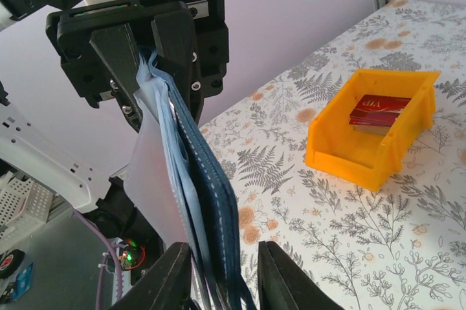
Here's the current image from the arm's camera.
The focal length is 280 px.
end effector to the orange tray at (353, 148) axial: 35 cm
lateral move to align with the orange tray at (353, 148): Right 20 cm
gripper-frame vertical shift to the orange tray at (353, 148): Down 11 cm
